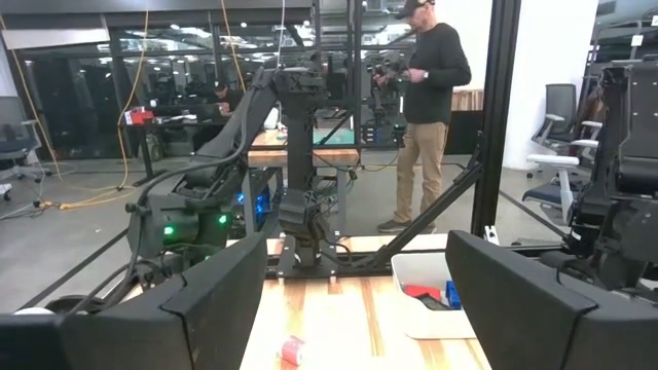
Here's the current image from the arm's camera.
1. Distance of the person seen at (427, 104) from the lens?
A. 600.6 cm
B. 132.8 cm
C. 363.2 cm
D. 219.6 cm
D
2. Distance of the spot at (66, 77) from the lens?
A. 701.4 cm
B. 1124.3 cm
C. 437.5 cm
C
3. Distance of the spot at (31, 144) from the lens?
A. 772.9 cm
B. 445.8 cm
B
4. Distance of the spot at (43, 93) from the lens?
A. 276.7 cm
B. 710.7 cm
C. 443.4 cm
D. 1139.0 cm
C
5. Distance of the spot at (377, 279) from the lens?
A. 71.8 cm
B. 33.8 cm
A
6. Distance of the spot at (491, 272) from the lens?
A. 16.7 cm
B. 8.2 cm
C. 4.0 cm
B
